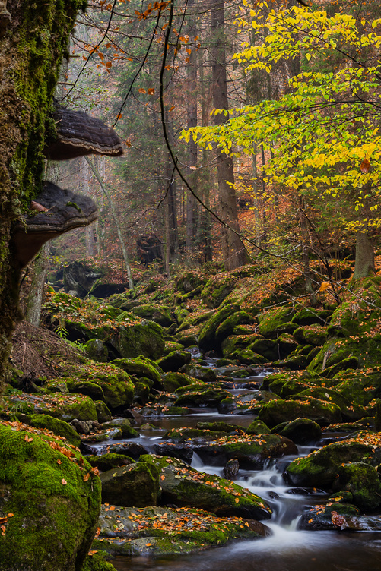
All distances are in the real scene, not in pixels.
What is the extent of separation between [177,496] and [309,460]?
2.65m

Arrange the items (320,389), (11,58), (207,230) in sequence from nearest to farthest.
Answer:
(11,58) < (320,389) < (207,230)

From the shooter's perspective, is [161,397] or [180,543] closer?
[180,543]

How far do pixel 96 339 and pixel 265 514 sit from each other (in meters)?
9.45

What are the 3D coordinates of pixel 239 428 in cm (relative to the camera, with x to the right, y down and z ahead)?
(108, 319, 1150)

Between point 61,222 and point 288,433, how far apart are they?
10.0m

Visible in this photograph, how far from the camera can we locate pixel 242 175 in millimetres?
26765

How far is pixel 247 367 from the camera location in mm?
17212

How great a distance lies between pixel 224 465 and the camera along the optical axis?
1015cm

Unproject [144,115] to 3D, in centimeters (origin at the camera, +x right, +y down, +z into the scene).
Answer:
(-285, -1042, 3264)

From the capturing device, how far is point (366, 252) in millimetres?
17098

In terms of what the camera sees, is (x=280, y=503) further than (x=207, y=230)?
No

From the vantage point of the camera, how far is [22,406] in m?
8.20

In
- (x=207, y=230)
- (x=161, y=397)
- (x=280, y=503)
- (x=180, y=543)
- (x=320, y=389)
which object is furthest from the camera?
(x=207, y=230)

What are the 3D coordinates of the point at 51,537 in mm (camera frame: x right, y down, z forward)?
(-1122, 2033, 4149)

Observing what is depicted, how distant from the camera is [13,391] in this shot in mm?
10134

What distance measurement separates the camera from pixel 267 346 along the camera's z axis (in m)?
18.1

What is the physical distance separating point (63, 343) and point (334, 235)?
32.9 feet

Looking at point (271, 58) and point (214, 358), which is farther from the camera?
point (214, 358)

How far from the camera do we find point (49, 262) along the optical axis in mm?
14230

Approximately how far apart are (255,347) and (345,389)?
5.95 m

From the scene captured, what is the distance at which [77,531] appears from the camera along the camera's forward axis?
4331 millimetres

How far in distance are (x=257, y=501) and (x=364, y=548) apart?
190 cm
